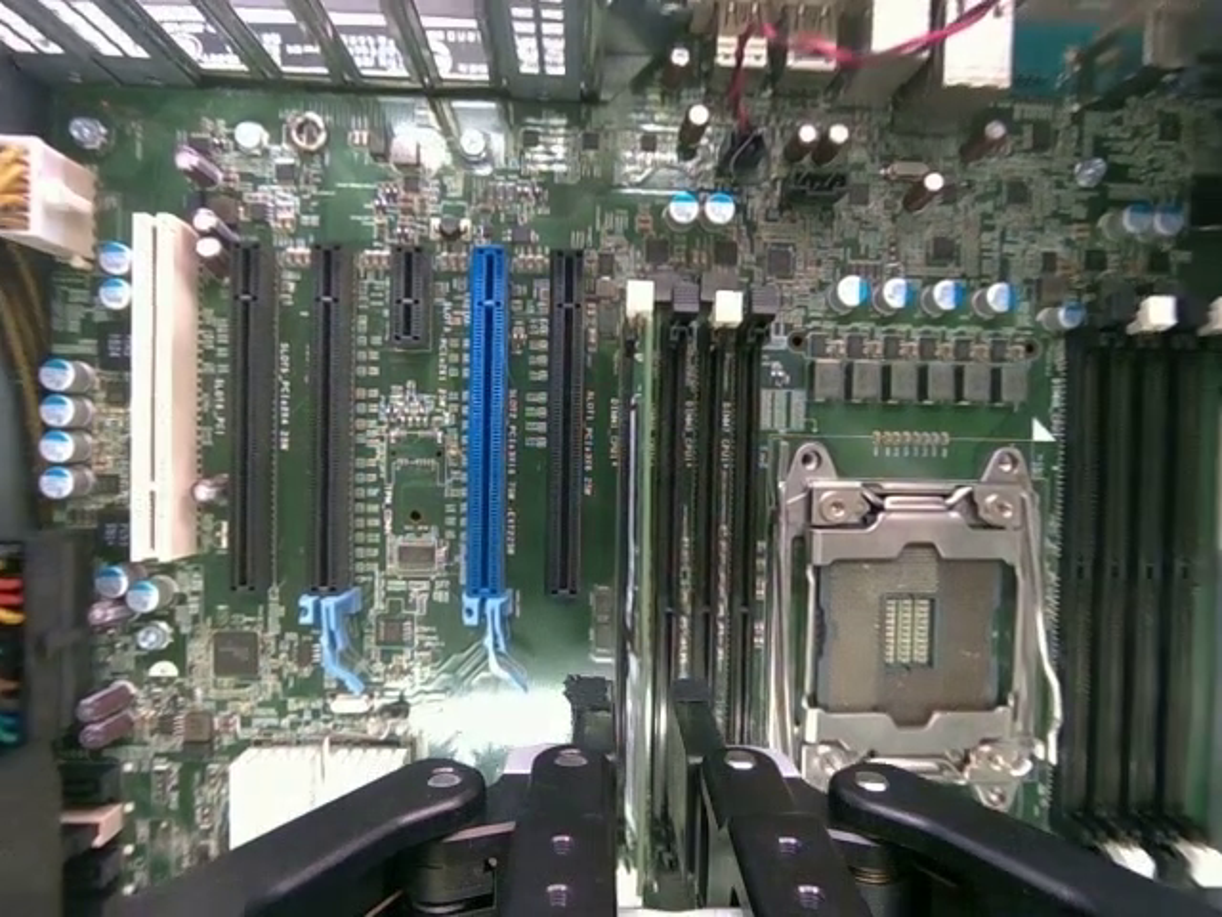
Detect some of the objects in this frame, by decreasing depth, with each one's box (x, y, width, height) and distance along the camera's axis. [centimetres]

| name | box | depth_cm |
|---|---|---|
| black memory slot | [1157, 340, 54, 476] | 21.0 |
| black memory slot | [1056, 332, 46, 484] | 21.0 |
| black memory slot | [1125, 344, 49, 468] | 20.9 |
| black memory slot | [1090, 340, 46, 472] | 20.9 |
| silver CPU socket | [768, 441, 292, 367] | 20.7 |
| black memory slot | [691, 325, 42, 372] | 20.4 |
| black memory slot | [544, 250, 40, 348] | 19.9 |
| green motherboard | [53, 88, 1167, 800] | 19.7 |
| blue expansion slot | [462, 246, 46, 390] | 19.4 |
| black expansion slot | [390, 245, 43, 107] | 19.3 |
| black memory slot | [309, 245, 46, 349] | 19.1 |
| red cable | [727, 0, 275, 130] | 18.9 |
| black memory slot | [227, 241, 50, 351] | 18.8 |
| black expansion slot | [653, 281, 48, 468] | 18.7 |
| black expansion slot | [724, 287, 55, 456] | 18.6 |
| white expansion slot | [130, 214, 69, 348] | 18.5 |
| white power connector | [0, 136, 95, 130] | 18.0 |

